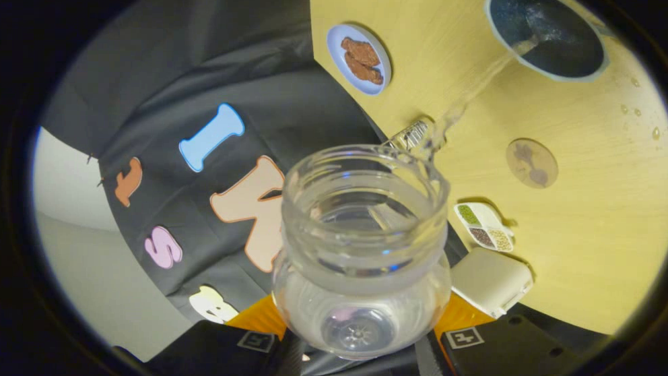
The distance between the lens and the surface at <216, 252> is 73.1cm.
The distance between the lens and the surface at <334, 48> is 41.2cm.
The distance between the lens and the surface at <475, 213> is 40.8cm.
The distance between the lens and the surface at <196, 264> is 73.5cm.
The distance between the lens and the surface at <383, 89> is 39.8cm.
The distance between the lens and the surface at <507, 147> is 23.8cm.
